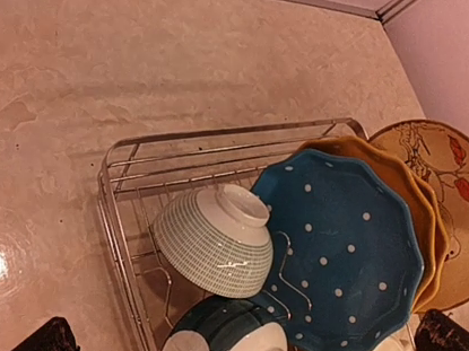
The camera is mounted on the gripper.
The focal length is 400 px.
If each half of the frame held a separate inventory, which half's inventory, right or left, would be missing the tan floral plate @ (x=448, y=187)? left
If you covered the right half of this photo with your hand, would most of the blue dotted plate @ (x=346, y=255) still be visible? no
